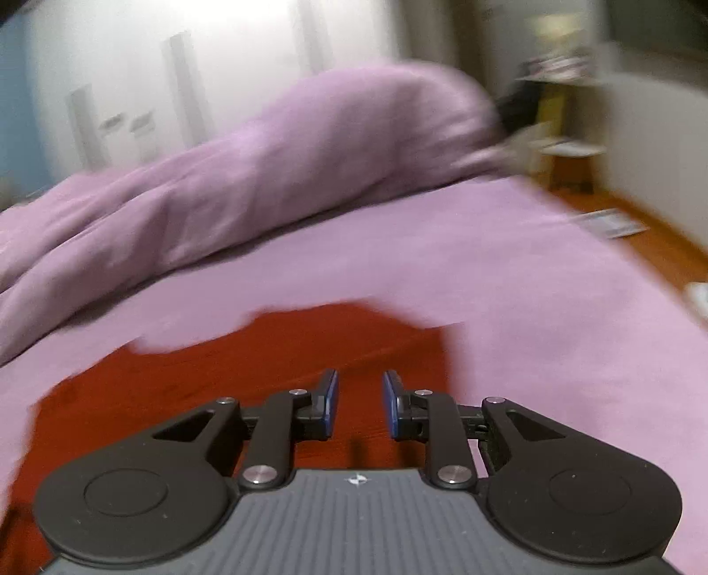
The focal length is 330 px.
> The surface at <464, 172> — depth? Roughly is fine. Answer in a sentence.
The surface at <464, 172> has a depth from the camera of 49 cm.
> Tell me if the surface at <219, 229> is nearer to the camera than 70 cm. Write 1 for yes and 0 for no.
1
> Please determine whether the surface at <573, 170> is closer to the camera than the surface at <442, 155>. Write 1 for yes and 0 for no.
0
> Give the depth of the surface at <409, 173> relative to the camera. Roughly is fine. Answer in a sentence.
The surface at <409, 173> has a depth from the camera of 49 cm.
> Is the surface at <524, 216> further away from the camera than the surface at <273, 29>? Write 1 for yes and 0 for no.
0
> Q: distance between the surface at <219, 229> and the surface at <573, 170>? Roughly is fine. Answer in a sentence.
A string stretched from the surface at <219, 229> to the surface at <573, 170> would measure 186 cm.
